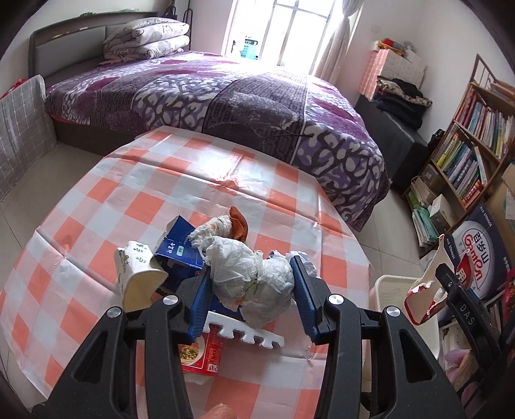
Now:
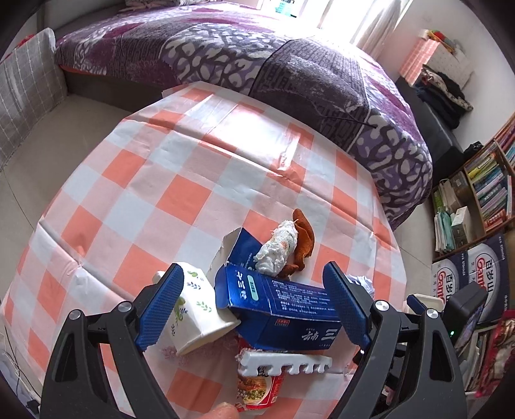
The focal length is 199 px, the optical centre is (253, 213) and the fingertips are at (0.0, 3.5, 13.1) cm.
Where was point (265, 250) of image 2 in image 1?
[197, 230]
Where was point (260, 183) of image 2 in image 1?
[202, 191]
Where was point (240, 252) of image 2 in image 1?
[178, 234]
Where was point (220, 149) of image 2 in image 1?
[173, 171]
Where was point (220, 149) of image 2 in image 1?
[172, 171]
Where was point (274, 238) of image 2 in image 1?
[205, 223]
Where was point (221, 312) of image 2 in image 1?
[151, 263]
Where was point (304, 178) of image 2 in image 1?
[241, 185]
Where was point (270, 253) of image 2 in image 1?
[201, 232]
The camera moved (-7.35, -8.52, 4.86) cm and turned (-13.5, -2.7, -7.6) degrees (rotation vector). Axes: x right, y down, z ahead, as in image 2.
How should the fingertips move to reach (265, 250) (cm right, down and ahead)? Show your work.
Match in image 1: (197, 230)
Lens distortion: small
Corrected for the turn = (197, 230) rotated by (13.5, 2.7, 7.6) degrees = (208, 176)
Shift in y = 176 - 250 = -74 px
Pixels from centre = 176 - 213 = -37 px
Depth = (focal length * move down - pixels from centre * move ahead) / shift = (199 * (-8.52) - (-37) * 4.86) / (-74) = (-1695.48 - (-179.82)) / (-74) = -1515.66 / (-74) = 20.5 cm
Right of the camera = (x - centre x) * depth / focal length = (265 - 253) * 20.5 / 199 = 1.2 cm
Down from the camera = (y - centre y) * depth / focal length = (250 - 213) * 20.5 / 199 = 3.8 cm
From the fingertips = (right, down, depth) - fingertips = (1.2, 3.8, 20.5) - (0.0, 3.5, 13.1) = (1.2, 0.3, 7.4) cm
Is that point where the fingertips would close? no
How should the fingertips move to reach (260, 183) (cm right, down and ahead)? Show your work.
Match in image 1: (202, 191)
Lens distortion: small
Corrected for the turn = (202, 191) rotated by (13.5, 2.7, 7.6) degrees = (216, 136)
Shift in y = 136 - 183 = -47 px
Pixels from centre = 136 - 213 = -77 px
Depth = (focal length * move down - pixels from centre * move ahead) / shift = (199 * (-8.52) - (-77) * 4.86) / (-47) = (-1695.48 - (-374.22)) / (-47) = -1321.26 / (-47) = 28.1 cm
Right of the camera = (x - centre x) * depth / focal length = (260 - 253) * 28.1 / 199 = 1.0 cm
Down from the camera = (y - centre y) * depth / focal length = (183 - 213) * 28.1 / 199 = -4.2 cm
From the fingertips = (right, down, depth) - fingertips = (1.0, -4.2, 28.1) - (0.0, 3.5, 13.1) = (1.0, -7.7, 15.0) cm
Is that point where the fingertips would close? no
